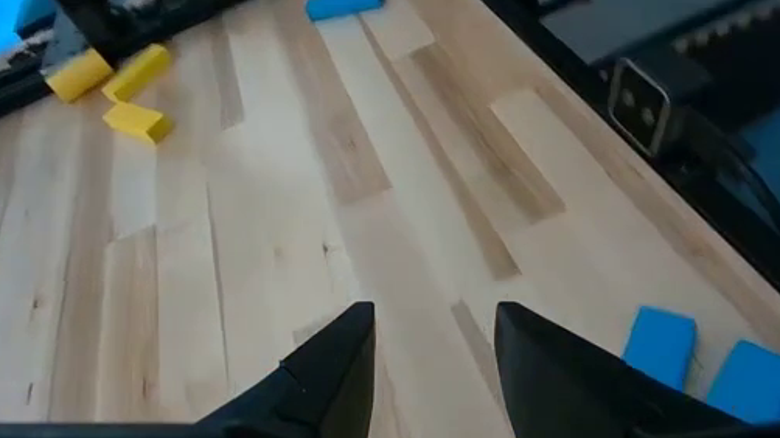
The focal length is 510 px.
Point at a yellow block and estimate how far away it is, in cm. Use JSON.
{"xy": [146, 66], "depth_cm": 52.2}
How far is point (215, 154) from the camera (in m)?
0.418
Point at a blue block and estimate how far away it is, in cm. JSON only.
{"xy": [759, 379], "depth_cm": 19.9}
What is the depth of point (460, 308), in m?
0.273
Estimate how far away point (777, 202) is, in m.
0.242
